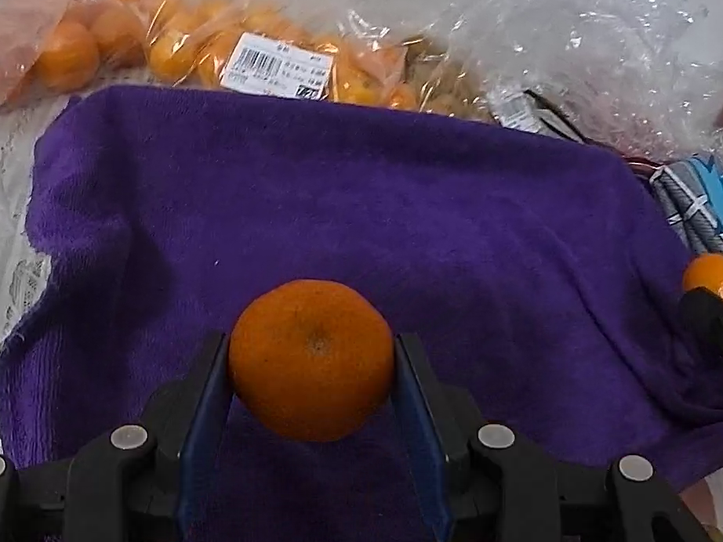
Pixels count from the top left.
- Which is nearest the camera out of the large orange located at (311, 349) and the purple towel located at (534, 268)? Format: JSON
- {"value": "large orange"}
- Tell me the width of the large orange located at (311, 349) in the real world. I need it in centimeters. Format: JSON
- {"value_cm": 4}
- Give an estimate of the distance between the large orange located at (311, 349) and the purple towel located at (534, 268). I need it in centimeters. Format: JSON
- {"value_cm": 18}
